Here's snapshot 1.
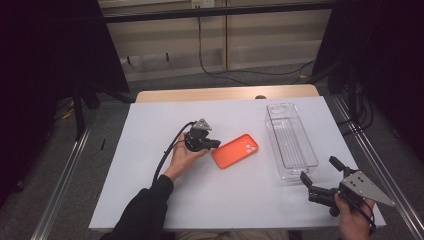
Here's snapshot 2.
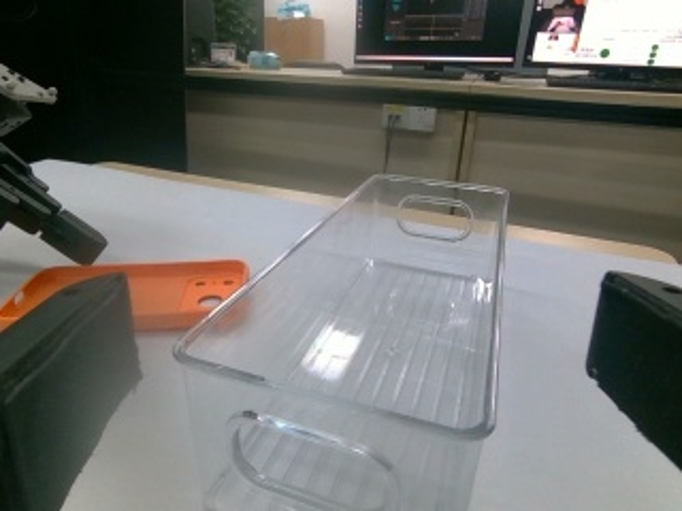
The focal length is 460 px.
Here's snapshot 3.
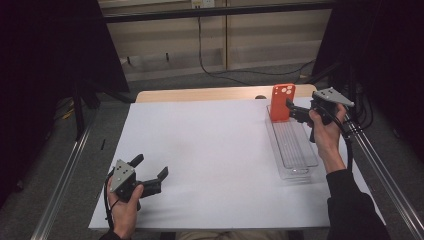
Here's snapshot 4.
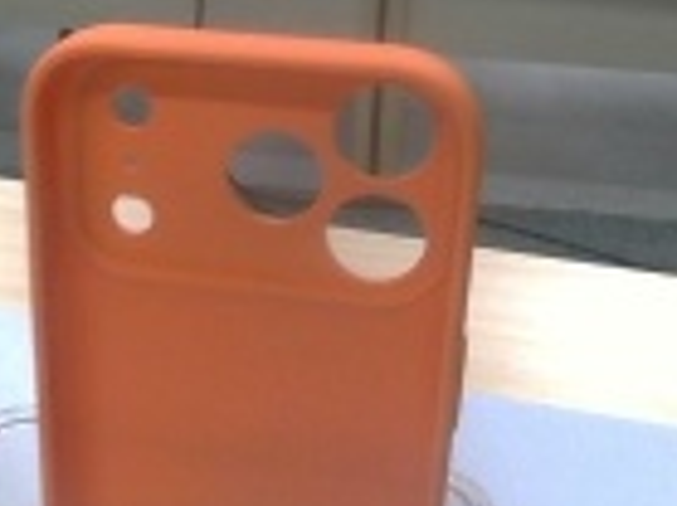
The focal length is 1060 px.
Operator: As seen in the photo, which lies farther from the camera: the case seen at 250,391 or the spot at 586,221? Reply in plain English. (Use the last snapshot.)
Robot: Of the case seen at 250,391 and the spot at 586,221, the camera is farther from the spot at 586,221.
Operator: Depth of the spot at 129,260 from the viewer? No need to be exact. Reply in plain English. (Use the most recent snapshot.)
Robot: The camera is separated from the spot at 129,260 by 0.2 meters.
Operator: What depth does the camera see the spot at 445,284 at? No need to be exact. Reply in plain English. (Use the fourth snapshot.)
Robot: The distance from the camera to the spot at 445,284 is 0.2 meters.
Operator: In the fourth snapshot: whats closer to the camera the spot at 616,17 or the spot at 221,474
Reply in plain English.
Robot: Comparing the spot at 616,17 and the spot at 221,474, the smaller distance from the camera belongs to the spot at 221,474.
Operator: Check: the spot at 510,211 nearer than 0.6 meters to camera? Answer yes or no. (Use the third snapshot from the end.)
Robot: No
